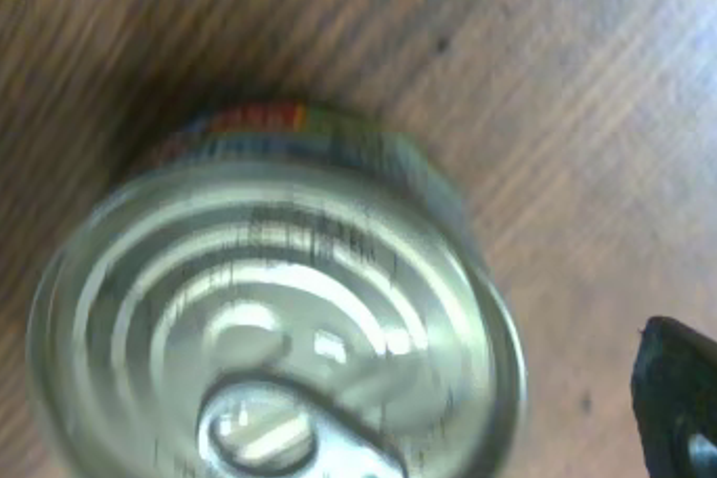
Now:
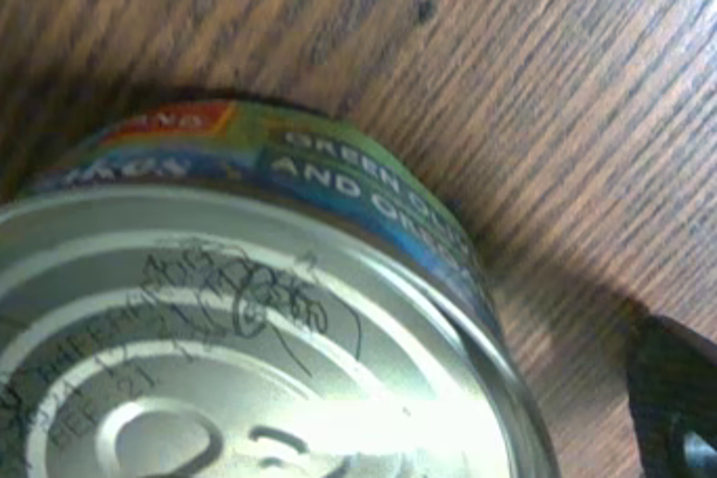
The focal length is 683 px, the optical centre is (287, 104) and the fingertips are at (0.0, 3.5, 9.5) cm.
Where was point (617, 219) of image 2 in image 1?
[577, 205]
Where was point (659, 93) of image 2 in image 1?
[610, 115]
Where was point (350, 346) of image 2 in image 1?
[390, 277]
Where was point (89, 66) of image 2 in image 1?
[190, 73]
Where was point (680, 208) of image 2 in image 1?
[623, 199]
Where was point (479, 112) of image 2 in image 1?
[480, 121]
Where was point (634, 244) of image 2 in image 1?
[589, 224]
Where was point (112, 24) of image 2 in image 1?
[210, 43]
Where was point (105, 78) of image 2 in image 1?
[202, 83]
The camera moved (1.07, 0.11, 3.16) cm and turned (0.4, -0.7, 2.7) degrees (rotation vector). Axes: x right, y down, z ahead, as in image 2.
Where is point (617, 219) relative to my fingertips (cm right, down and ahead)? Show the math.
Match in image 1: (577, 205)
Lens distortion: small
Without the rotation = (577, 205) rotated by (-0.4, 0.7, -2.7) degrees = (592, 196)
Shift in x = 592 - 617 = -25 px
Pixels from centre = 592 - 287 = 305 px
Depth = (focal length × move right - pixels from centre × move ahead) / shift = (683 × 1.07 - 305 × 3.16) / (-25) = (730.81 - 963.8) / (-25) = -232.99 / (-25) = 9.3 cm
Right of the camera = (x - centre x) × depth / focal length = (617 - 287) × 9.3 / 683 = 4.5 cm
Down from the camera = (y - centre y) × depth / focal length = (219 - 104) × 9.3 / 683 = 1.6 cm
From the fingertips = (right, down, depth) - fingertips = (4.5, 1.6, 9.3) - (0.0, 3.5, 9.5) = (4.5, -1.9, -0.2) cm
Between the fingers? no
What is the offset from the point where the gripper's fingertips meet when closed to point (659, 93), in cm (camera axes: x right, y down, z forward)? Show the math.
Match in image 1: (610, 115)
Lens distortion: small
Without the rotation = (610, 115) rotated by (-0.4, 0.7, -2.7) degrees = (621, 104)
Shift in x = 621 - 659 = -38 px
Pixels from centre = 621 - 287 = 334 px
Depth = (focal length × move right - pixels from centre × move ahead) / shift = (683 × 1.07 - 334 × 3.16) / (-38) = (730.81 - 1055.44) / (-38) = -324.63 / (-38) = 8.5 cm
Right of the camera = (x - centre x) × depth / focal length = (659 - 287) × 8.5 / 683 = 4.6 cm
Down from the camera = (y - centre y) × depth / focal length = (93 - 104) × 8.5 / 683 = -0.1 cm
From the fingertips = (right, down, depth) - fingertips = (4.6, -0.1, 8.5) - (0.0, 3.5, 9.5) = (4.6, -3.6, -1.0) cm
Between the fingers? no
